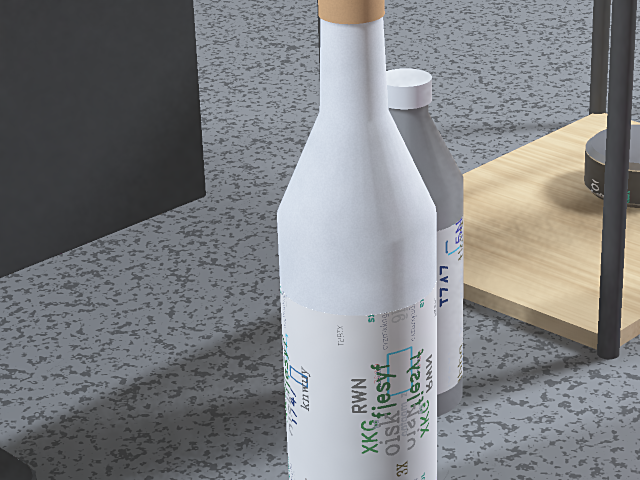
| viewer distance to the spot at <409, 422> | 82cm |
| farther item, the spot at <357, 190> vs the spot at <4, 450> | the spot at <4, 450> |
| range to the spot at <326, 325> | 79cm |
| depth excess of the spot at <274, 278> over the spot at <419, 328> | 36cm |
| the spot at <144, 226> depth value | 124cm |
